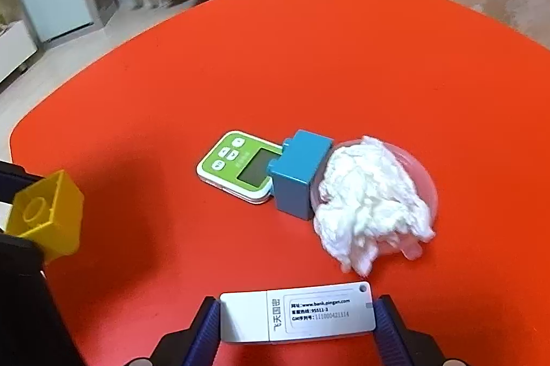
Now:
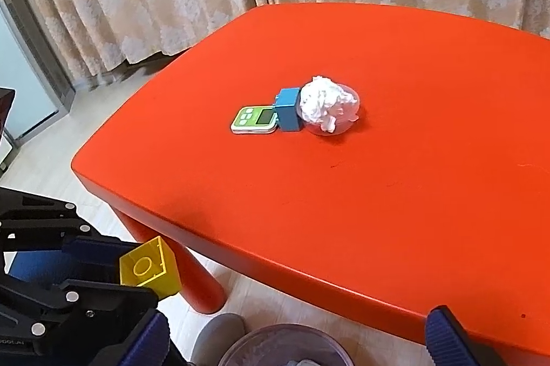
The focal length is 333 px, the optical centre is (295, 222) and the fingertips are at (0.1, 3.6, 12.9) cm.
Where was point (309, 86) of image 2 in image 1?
[350, 155]
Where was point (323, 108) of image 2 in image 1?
[360, 235]
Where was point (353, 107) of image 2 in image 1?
[419, 239]
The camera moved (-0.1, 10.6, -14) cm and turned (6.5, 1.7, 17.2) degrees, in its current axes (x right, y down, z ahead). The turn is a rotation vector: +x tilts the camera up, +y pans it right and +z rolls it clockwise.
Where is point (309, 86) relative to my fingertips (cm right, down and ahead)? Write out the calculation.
Same point in image 1: (350, 155)
Lens distortion: too large to triangulate
Depth ≈ 28.3 cm
Right of the camera ≈ 1.3 cm
Down from the camera ≈ -12.3 cm
Offset = (right, down, depth) - fingertips = (1.3, -12.3, 28.3) - (0.1, 3.6, 12.9) = (1.2, -15.9, 15.4) cm
Between the fingers? no
